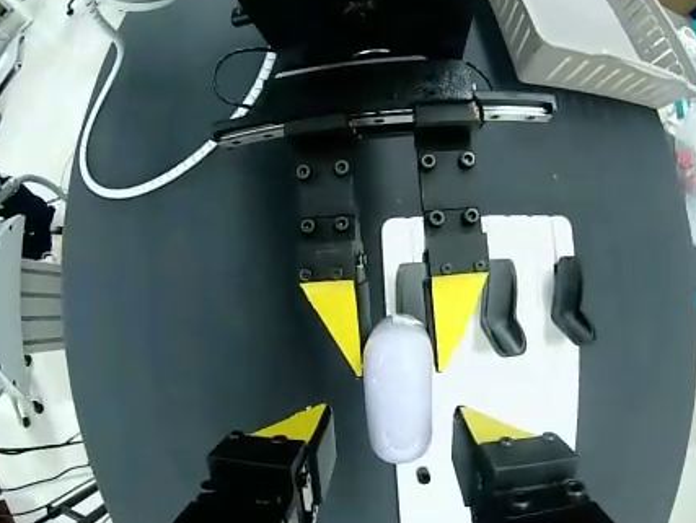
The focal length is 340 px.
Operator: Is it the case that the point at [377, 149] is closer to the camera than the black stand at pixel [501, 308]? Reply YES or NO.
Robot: NO.
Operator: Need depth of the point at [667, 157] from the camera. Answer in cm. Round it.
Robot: 25
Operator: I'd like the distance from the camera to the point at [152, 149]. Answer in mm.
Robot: 291
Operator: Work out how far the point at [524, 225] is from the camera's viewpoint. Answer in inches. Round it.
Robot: 10
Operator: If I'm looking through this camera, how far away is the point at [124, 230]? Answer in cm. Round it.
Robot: 28
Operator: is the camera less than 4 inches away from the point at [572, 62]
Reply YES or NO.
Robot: NO.
